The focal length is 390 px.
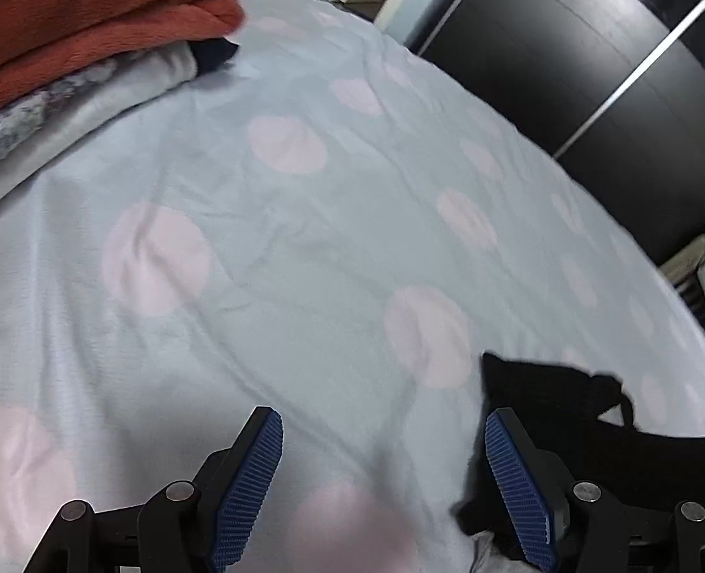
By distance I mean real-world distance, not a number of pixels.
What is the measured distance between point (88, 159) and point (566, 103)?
1.390 meters

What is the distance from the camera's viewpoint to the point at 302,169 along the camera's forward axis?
28.6cm

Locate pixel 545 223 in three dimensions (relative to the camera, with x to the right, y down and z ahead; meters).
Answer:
(0.237, -0.082, 0.447)

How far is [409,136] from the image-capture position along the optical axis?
1.291 ft

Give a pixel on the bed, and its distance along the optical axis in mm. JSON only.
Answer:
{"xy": [269, 236], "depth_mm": 238}

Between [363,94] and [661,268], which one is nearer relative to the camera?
[363,94]

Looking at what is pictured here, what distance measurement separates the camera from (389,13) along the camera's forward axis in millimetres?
1179

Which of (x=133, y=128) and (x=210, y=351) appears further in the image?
(x=133, y=128)

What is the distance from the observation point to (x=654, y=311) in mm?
518

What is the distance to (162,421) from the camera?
154 mm

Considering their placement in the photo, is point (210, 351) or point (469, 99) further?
point (469, 99)

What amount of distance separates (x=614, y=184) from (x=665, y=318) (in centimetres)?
88.4

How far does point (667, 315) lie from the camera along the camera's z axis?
0.553 metres

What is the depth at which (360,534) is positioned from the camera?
0.533ft

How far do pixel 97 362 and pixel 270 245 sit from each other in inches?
4.74

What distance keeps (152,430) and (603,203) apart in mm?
1555

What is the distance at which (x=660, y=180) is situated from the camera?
3.594 ft

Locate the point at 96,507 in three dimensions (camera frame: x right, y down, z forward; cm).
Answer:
(-10.8, 8.7, 11.9)
